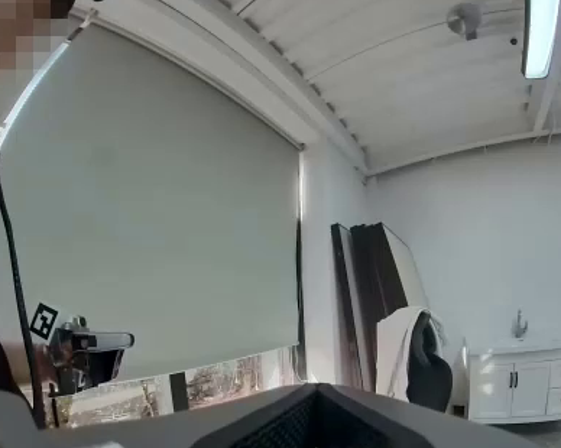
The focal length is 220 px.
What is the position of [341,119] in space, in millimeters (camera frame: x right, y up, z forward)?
(569, 1060, 2109)

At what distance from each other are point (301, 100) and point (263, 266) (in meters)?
1.319

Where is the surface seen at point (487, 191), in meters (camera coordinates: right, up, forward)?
(2.063, 0.466, 1.690)

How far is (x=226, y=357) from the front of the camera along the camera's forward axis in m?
1.009

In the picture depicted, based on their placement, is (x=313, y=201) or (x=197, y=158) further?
(x=313, y=201)

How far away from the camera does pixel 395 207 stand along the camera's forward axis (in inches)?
92.59

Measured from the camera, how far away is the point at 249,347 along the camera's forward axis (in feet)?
3.714

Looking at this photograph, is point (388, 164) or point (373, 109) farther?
point (388, 164)

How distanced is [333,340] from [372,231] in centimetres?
84.4

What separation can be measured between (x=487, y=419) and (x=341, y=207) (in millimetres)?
2193

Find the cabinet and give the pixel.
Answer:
(525, 382)

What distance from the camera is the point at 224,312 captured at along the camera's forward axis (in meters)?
1.101

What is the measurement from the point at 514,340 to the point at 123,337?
2.496 metres

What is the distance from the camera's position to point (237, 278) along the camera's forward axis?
1230mm

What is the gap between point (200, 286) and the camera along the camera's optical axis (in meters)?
1.050

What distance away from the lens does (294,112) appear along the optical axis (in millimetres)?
1698

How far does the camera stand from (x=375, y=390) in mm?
1154

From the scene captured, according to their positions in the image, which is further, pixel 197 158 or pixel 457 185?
pixel 457 185
